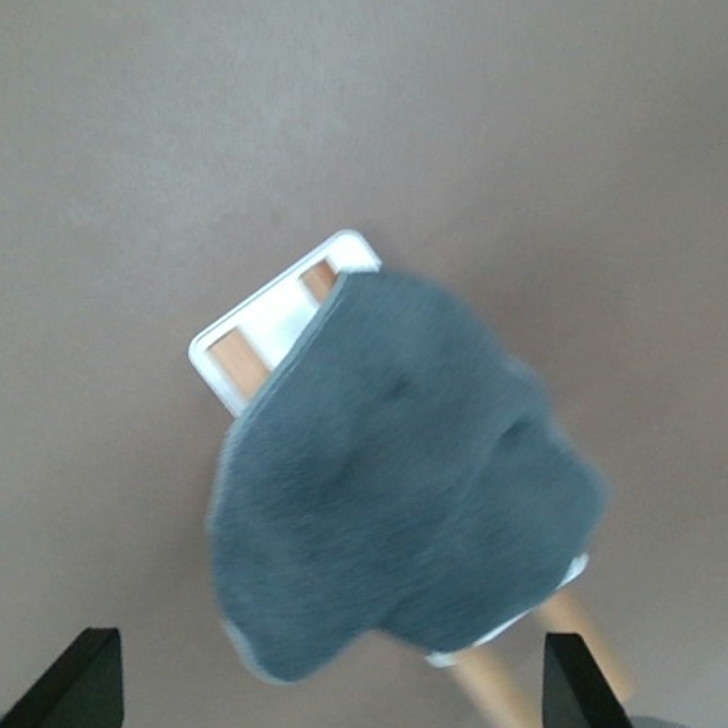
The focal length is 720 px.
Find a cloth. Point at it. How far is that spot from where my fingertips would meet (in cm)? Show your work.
Where the fingertips would meet: at (335, 646), depth ≈ 16.4 cm
Cloth: at (394, 481), depth ≈ 26.6 cm
Forward = object depth - fingertip depth = 26.6 - 16.4 = 10.2 cm
Right of the fingertips ≈ 1.5 cm
Down from the fingertips ≈ -2.3 cm
Distance = √(forward² + right² + down²) = √(10.2² + 1.5² + (-2.3)²) = 10.6 cm
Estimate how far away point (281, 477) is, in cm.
26.1
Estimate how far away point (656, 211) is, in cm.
39.2
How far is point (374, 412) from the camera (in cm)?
26.5
